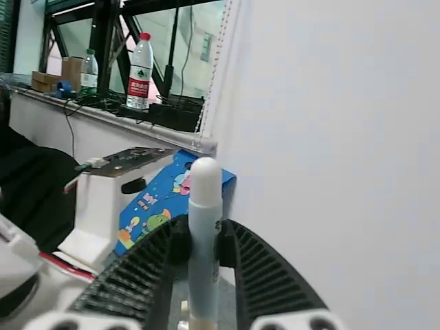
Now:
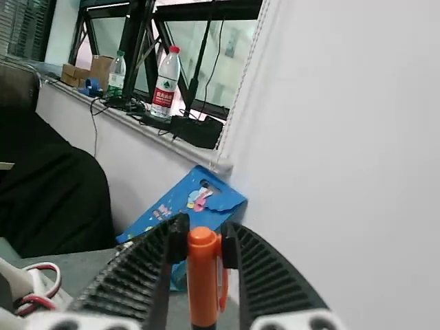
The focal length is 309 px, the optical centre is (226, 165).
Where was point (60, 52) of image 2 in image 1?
[29, 62]
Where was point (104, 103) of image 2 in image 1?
[78, 103]
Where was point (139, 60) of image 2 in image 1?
[111, 58]
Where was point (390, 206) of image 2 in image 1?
[385, 152]
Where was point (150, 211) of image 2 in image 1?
[134, 201]
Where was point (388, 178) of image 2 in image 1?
[380, 124]
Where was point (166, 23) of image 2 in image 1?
[134, 16]
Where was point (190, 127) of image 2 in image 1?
[169, 111]
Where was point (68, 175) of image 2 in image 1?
[43, 175]
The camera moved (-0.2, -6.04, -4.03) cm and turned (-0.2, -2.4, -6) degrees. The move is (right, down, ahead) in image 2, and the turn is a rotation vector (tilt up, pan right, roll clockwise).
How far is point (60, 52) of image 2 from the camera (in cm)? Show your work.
In image 1: (29, 62)
Lens distortion: small
With the camera's turn undone = (29, 62) rotated by (0.2, 2.4, 6) degrees = (58, 44)
Shift in y = 44 - 52 = -8 px, too small to triangulate
Depth by eye: about 288.1 cm
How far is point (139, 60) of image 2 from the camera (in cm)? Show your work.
In image 1: (111, 58)
Lens distortion: small
With the camera's turn undone = (111, 58) rotated by (0.2, 2.4, 6) degrees = (137, 48)
Shift in y = 48 - 60 = -12 px
Pixels from centre = 48 - 165 = -117 px
Depth = (focal length * move down - pixels from centre * move ahead) / shift = (309 * (-6.04) - (-117) * (-4.03)) / (-12) = (-1866.36 - 471.51) / (-12) = -2337.87 / (-12) = 194.8 cm
